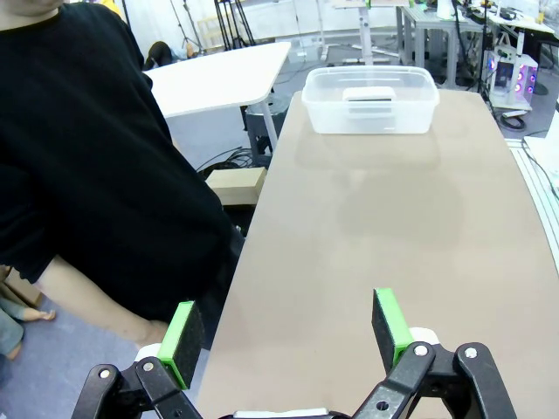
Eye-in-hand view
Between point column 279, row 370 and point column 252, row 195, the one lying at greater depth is point column 252, row 195.
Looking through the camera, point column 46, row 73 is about thirty-one centimetres away.
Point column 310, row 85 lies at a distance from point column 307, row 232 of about forty-two centimetres.
